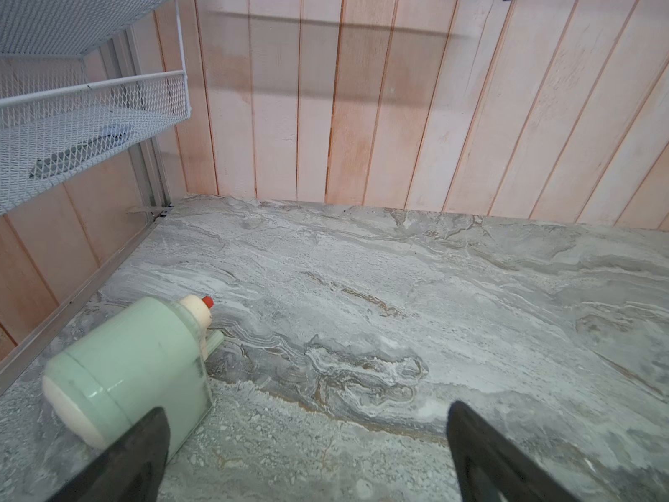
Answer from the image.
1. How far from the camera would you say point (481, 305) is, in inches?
I'd say 12.8 in.
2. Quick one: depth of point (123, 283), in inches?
I'd estimate 11.1 in.
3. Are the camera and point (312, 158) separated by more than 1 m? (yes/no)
No
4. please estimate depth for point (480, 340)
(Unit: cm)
It's about 28.3 cm away.
